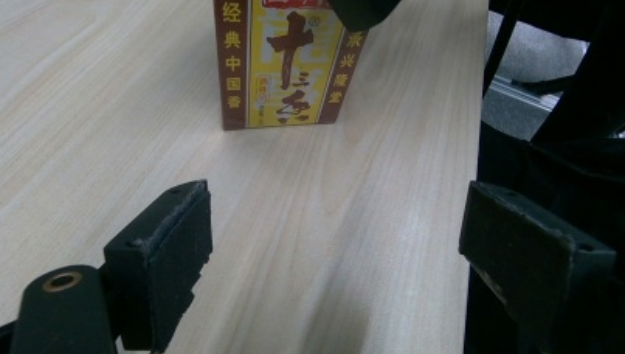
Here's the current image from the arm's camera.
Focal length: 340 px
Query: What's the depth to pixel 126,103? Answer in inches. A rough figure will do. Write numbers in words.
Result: six inches
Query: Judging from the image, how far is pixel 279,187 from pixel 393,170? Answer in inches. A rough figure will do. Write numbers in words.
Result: two inches
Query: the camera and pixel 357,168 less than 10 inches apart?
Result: yes
